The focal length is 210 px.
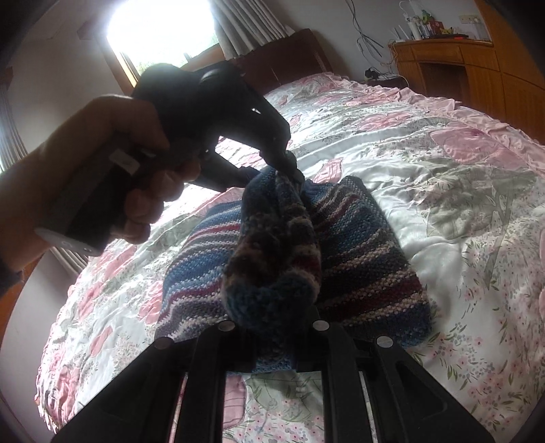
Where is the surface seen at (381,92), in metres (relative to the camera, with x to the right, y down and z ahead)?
(0.424, -0.545, 0.597)

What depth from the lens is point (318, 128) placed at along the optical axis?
21.48 inches

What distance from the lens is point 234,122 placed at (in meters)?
0.150

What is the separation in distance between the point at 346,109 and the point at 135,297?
0.818m

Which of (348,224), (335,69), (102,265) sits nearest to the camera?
(348,224)

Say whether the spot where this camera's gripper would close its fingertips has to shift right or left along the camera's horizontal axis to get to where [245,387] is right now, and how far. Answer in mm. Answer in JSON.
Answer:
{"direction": "left", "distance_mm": 25}

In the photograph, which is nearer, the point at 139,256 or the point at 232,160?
the point at 139,256

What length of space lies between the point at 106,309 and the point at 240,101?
1.942ft

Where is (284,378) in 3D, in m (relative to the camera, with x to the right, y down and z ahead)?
(0.010, 0.123, 0.146)

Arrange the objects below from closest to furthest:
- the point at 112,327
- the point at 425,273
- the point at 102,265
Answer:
the point at 425,273, the point at 112,327, the point at 102,265

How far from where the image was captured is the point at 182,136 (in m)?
0.129

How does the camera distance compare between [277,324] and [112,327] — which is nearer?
[277,324]

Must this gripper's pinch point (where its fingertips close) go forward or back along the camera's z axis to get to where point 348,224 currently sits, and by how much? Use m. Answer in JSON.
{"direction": "forward", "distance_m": 0.079}

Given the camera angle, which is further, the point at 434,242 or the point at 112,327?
the point at 112,327

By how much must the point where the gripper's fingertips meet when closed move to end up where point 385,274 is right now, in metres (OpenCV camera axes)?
(0.089, -0.003, 0.018)

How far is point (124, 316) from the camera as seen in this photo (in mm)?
361

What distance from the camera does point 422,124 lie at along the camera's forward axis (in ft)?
1.026

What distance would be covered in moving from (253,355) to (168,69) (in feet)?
0.579

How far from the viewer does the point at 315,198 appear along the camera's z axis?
28.1 centimetres

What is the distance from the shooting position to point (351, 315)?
136 millimetres

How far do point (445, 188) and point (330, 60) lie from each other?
5.986ft

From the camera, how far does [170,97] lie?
10.9cm

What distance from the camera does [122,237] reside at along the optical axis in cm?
10.0

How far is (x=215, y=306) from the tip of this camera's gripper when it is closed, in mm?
43

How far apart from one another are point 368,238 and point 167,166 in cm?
17.5

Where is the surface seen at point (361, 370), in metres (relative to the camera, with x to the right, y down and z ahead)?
(0.034, 0.053, 0.063)

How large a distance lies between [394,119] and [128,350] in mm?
749
